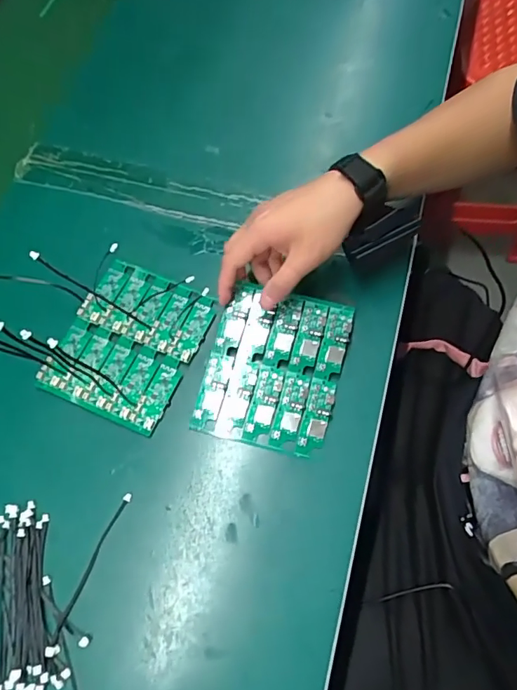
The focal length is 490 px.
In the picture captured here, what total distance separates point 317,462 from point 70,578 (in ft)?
0.730

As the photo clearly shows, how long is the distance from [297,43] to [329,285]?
741 mm

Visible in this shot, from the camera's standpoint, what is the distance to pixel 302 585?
1.290ft

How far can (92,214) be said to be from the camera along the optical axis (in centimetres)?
54.0

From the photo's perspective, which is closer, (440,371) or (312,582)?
(312,582)

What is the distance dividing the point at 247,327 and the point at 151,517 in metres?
0.188

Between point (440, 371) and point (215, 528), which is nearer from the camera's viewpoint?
point (215, 528)

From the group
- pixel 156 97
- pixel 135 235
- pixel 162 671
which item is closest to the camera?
pixel 162 671

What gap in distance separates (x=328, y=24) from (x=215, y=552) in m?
0.986

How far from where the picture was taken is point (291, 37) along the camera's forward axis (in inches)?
37.97

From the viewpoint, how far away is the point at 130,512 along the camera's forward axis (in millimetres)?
409

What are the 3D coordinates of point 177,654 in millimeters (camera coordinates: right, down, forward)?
(-63, 242, 371)

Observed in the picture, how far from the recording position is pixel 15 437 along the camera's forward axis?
1.448ft

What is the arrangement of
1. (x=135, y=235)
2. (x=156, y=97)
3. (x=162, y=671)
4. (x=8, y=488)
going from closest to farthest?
1. (x=162, y=671)
2. (x=8, y=488)
3. (x=135, y=235)
4. (x=156, y=97)

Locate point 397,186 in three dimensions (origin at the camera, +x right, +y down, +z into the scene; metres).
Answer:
(0.123, -0.139, 0.432)

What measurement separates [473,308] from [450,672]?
40.6 centimetres

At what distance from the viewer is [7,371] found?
1.540 feet

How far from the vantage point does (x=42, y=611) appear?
0.379 meters

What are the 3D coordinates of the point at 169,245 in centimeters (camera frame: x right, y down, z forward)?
(-9.2, -10.3, 51.3)

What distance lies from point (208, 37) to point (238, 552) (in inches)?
36.14

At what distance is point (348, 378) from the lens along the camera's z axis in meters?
0.472

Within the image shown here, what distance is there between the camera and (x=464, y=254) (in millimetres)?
1242

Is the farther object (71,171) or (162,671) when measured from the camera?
(71,171)
